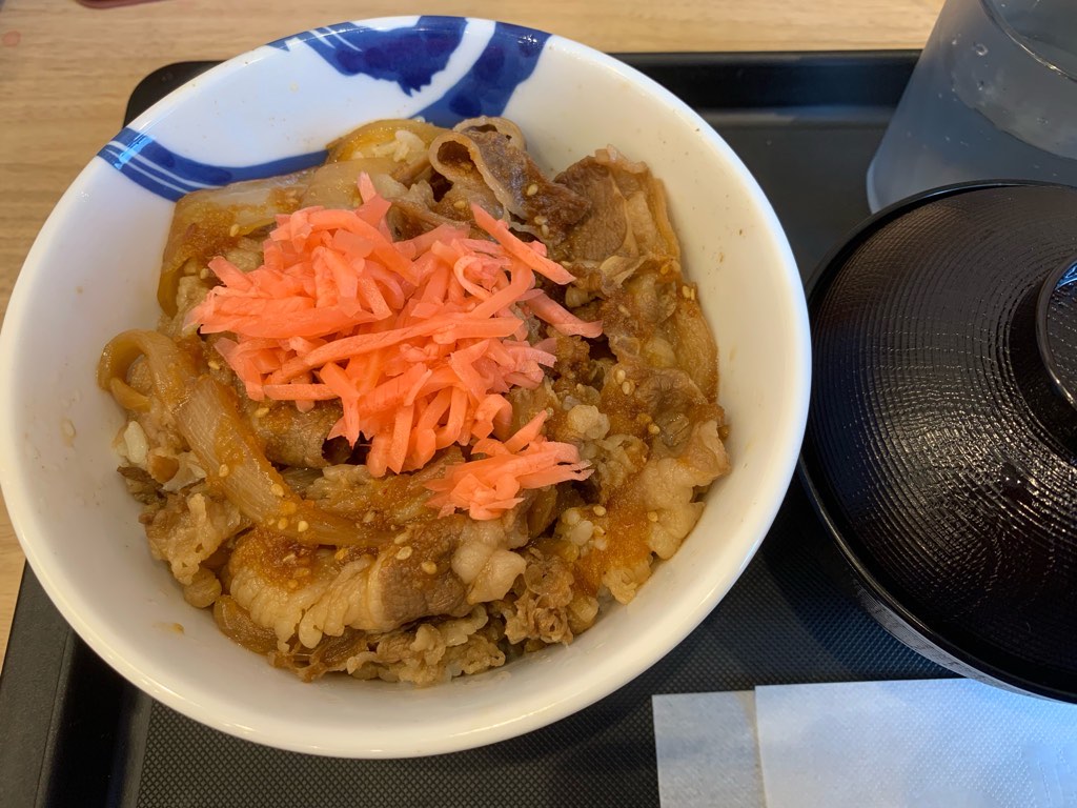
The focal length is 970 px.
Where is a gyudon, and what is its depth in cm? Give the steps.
Location: (418, 403)
Edges: (129, 489), (703, 317)
Size in the image = √((703 − 129)² + (489 − 317)²) = 599 px
Physical size ≈ 12.3 cm
Depth = focal length × physical size ÷ size in the image = 970 × 12.3 ÷ 599 = 19.9 cm
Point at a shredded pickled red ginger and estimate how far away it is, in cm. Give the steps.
Location: (404, 343)
Edges: (214, 259), (588, 468)
Size in the image = √((588 − 214)² + (468 − 259)²) = 428 px
Physical size ≈ 8.6 cm
Depth = focal length × physical size ÷ size in the image = 970 × 8.6 ÷ 428 = 19.5 cm
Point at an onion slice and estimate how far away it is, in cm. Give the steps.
Location: (228, 443)
Edges: (115, 338), (374, 550)
Size in the image = √((374 − 115)² + (550 − 338)²) = 335 px
Physical size ≈ 6.8 cm
Depth = focal length × physical size ÷ size in the image = 970 × 6.8 ÷ 335 = 19.7 cm
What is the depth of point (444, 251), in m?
0.20
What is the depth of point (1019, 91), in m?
0.23
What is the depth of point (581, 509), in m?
0.20
